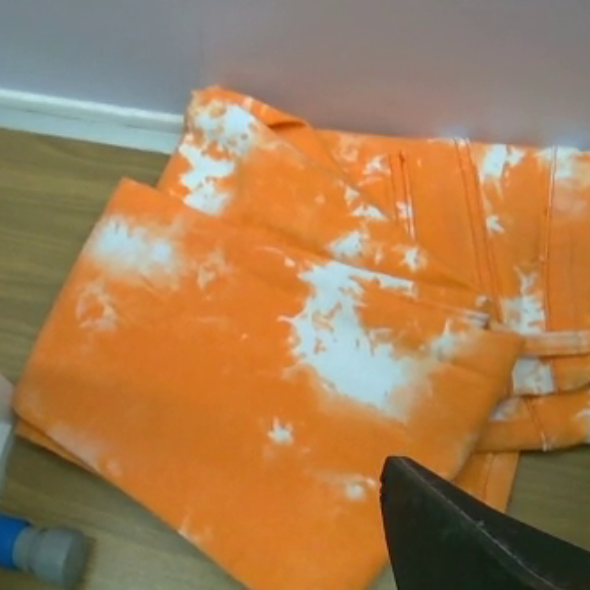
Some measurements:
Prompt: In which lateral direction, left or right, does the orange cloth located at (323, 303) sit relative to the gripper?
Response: Right!

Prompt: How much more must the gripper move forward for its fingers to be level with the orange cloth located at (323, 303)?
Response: About 21.4cm along the axis.

